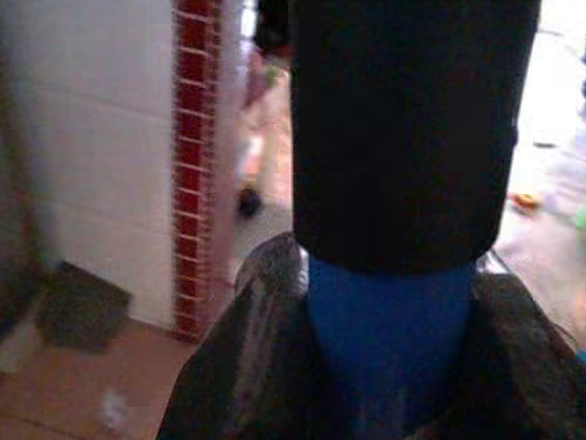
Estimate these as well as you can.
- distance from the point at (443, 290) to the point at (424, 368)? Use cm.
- 1.2 centimeters
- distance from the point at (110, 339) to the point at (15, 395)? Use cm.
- 18.9 centimeters
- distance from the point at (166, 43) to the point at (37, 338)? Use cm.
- 61.1 centimeters
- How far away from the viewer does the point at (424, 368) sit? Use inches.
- 2.7 inches
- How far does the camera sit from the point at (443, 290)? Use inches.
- 2.4 inches
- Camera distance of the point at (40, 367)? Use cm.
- 101.5 centimeters
